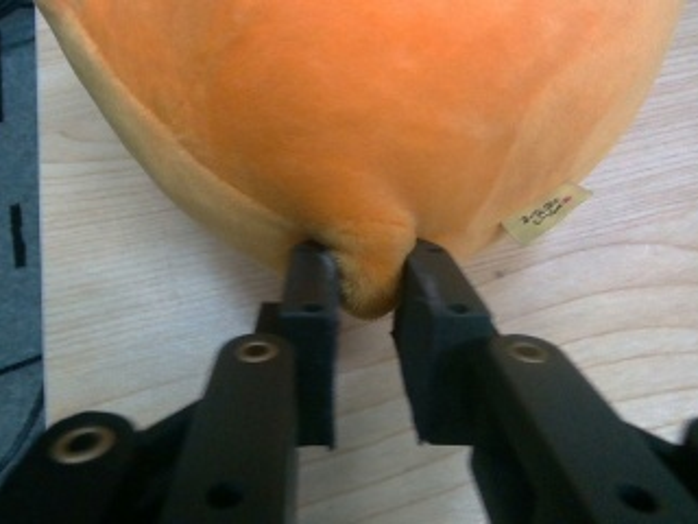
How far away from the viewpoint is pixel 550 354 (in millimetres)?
73

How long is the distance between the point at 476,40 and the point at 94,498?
10.3 cm

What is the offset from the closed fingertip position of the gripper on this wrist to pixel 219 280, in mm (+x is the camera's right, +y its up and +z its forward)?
(-43, 2, 30)

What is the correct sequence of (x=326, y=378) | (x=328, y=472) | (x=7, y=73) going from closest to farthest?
(x=326, y=378) → (x=328, y=472) → (x=7, y=73)

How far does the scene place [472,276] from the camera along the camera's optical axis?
14.3 cm

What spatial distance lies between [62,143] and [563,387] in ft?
0.596

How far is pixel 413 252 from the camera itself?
9.9cm

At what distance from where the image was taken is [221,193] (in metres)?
0.098

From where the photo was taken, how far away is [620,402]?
12.8 cm

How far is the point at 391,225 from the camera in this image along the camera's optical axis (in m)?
0.095

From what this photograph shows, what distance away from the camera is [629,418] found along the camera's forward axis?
126 millimetres

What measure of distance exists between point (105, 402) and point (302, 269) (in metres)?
0.081

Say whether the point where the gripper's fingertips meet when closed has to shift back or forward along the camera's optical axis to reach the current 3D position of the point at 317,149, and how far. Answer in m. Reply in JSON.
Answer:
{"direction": "back", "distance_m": 0.019}

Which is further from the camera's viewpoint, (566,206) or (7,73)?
(7,73)

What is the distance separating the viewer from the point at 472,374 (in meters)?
0.077

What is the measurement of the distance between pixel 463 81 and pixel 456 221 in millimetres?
30

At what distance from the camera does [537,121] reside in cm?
11.5

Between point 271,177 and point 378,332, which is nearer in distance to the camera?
point 271,177

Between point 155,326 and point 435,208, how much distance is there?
0.295 ft

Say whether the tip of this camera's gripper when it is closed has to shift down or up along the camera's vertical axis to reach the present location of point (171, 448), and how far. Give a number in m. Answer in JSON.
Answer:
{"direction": "down", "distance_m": 0.019}

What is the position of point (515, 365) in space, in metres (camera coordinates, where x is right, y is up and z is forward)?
(0.024, -0.015, 0.070)

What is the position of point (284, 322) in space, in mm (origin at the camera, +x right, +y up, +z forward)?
(-10, -10, 75)

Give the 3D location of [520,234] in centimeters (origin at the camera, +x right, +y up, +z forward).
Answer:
(4.8, 0.8, 13.6)

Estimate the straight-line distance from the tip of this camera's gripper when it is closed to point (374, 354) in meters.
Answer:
0.027

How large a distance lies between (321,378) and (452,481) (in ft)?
0.208

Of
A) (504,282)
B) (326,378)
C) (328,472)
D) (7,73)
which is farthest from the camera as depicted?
(7,73)

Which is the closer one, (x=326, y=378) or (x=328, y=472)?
(x=326, y=378)
